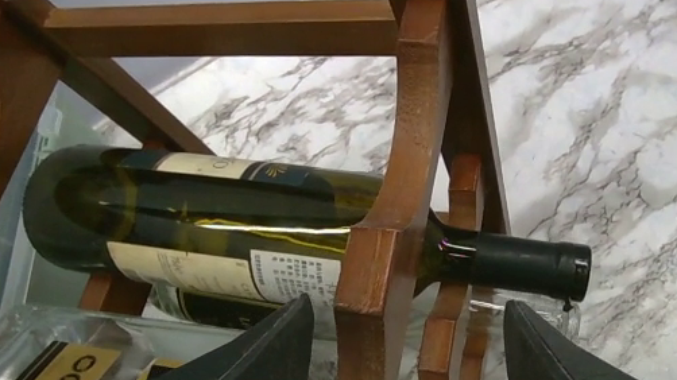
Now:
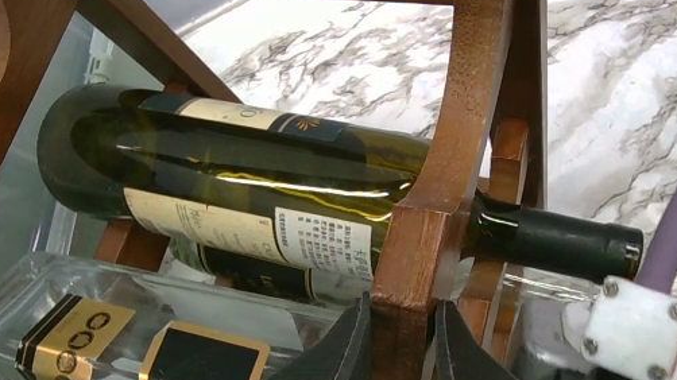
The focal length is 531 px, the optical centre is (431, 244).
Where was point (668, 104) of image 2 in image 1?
[582, 134]
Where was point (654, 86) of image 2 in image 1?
[569, 119]
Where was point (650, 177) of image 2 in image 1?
[573, 200]
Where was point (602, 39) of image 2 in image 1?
[518, 82]
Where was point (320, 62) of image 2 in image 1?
[263, 124]
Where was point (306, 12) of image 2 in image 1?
[245, 80]
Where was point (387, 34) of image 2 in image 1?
[324, 93]
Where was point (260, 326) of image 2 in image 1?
hidden
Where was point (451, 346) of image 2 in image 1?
on the gripper
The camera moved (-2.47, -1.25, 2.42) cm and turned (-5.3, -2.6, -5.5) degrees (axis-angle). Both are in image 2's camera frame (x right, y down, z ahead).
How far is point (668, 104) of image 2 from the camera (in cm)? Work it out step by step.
In image 1: (582, 134)
Lens distortion: small
With the camera's turn undone = (582, 134) rotated by (5.3, 2.6, 5.5) degrees = (625, 97)
Disparity in x = 625 − 668 = -43 px
Pixels from centre = 625 − 431 = 194 px
Depth = (focal length × move right − pixels from centre × move ahead) / disparity = (531 × (-2.47) − 194 × 2.42) / (-43) = (-1311.57 − 469.48) / (-43) = -1781.05 / (-43) = 41.4 cm
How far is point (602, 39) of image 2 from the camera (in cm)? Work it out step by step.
In image 1: (518, 82)
Lens distortion: small
With the camera's turn undone = (518, 82) rotated by (5.3, 2.6, 5.5) degrees = (564, 36)
Disparity in x = 564 − 602 = -38 px
Pixels from centre = 564 − 431 = 133 px
Depth = (focal length × move right − pixels from centre × move ahead) / disparity = (531 × (-2.47) − 133 × 2.42) / (-38) = (-1311.57 − 321.86) / (-38) = -1633.43 / (-38) = 43.0 cm
